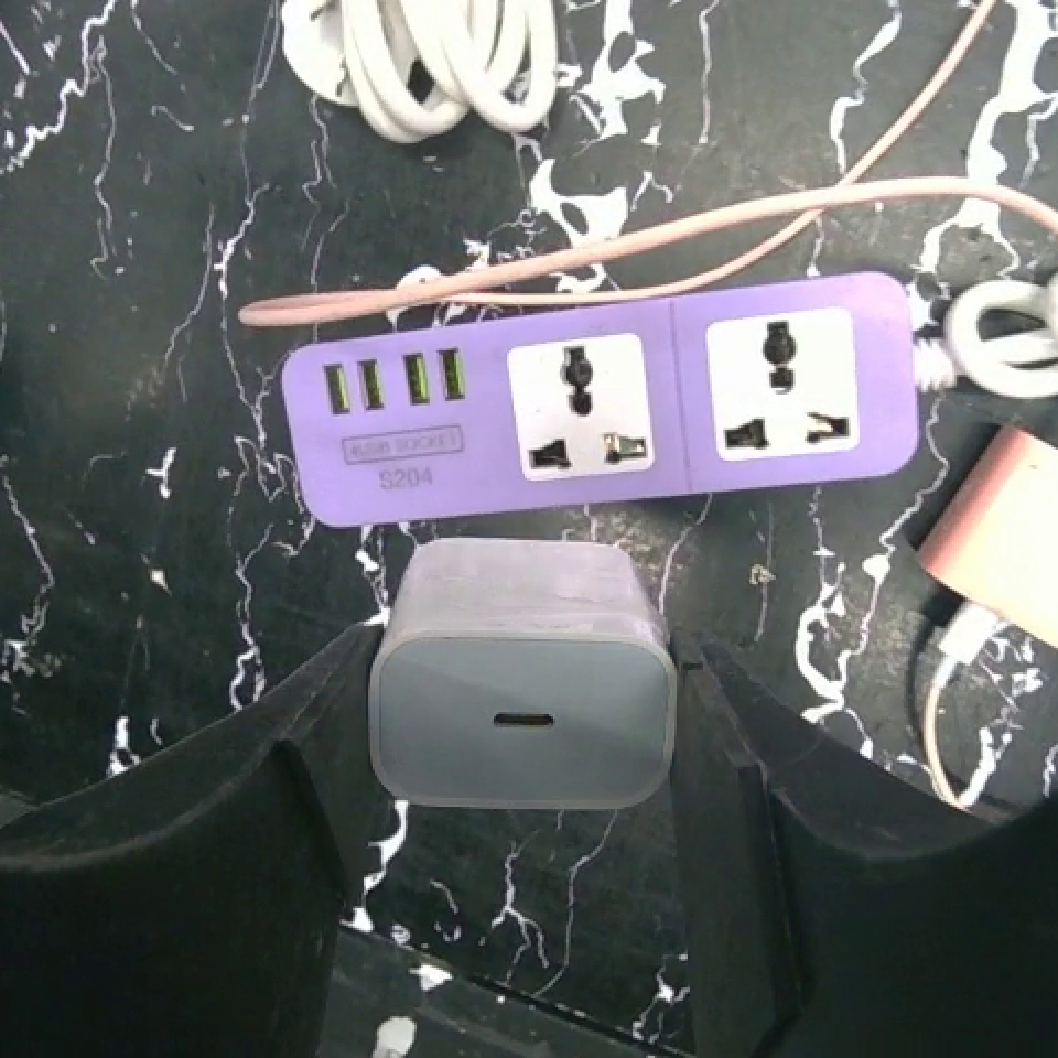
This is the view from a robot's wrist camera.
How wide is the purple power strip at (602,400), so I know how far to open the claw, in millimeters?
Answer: I'd estimate 47 mm.
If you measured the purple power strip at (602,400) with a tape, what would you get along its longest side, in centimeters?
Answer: Looks like 15.7 cm.
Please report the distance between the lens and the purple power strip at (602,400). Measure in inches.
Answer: 9.3 in from the camera.
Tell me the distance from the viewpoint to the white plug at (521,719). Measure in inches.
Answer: 5.2 in, roughly.
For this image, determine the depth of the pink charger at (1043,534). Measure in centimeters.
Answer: 23.4 cm.
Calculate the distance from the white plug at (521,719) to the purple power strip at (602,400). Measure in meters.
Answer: Straight line: 0.122 m.
